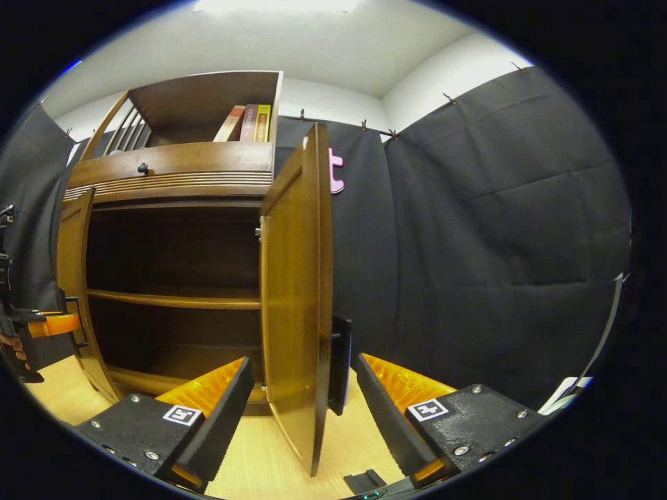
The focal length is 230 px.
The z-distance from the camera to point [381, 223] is 1.196 m.
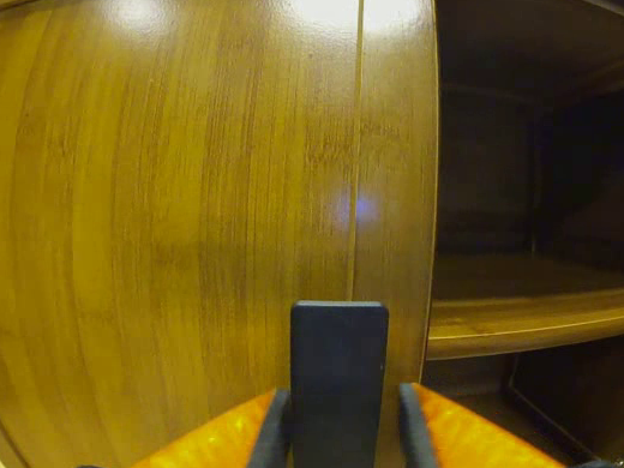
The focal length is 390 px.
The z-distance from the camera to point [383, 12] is 0.137 m.
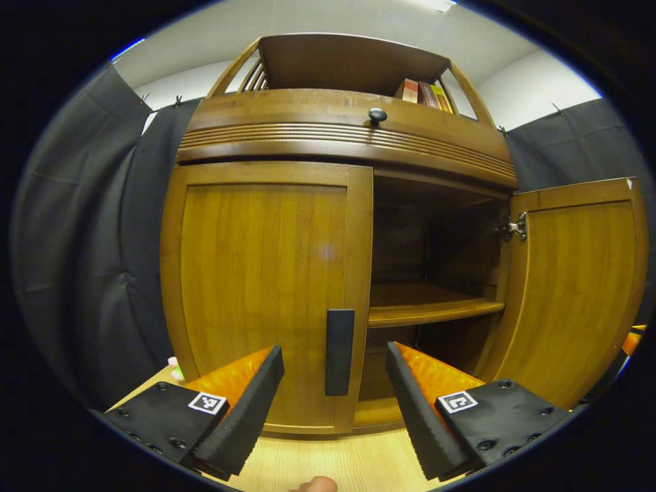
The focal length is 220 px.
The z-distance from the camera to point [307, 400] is 0.255 m.
